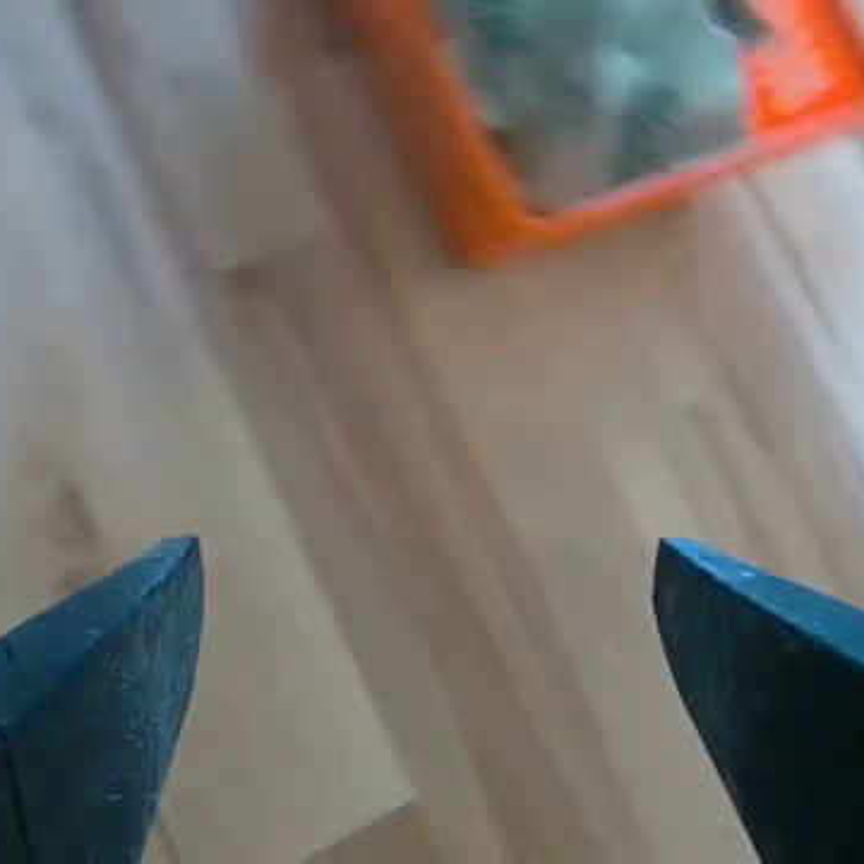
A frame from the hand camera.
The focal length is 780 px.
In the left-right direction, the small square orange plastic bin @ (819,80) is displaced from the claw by 10.3 centimeters right.
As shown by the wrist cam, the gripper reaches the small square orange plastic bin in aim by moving up.
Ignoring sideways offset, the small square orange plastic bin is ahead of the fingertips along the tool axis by 11.7 centimeters.
